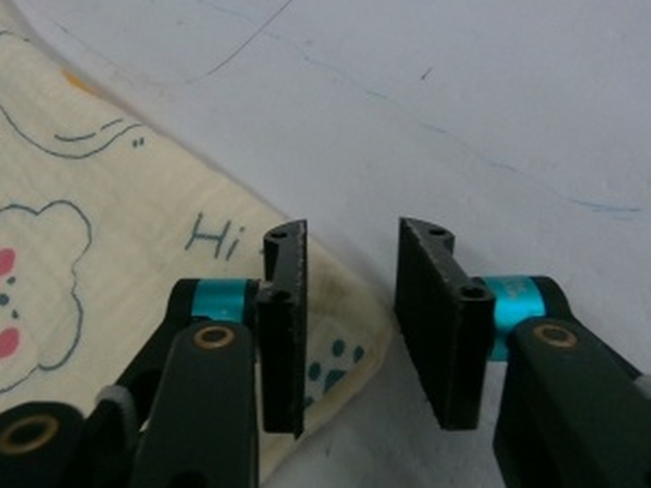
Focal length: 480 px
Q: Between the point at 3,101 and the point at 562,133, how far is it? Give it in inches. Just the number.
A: 7.1
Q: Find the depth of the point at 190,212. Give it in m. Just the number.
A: 0.130
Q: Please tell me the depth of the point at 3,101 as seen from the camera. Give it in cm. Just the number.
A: 16.2
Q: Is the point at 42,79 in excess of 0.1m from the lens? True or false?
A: True.
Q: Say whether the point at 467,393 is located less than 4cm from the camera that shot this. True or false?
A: False.
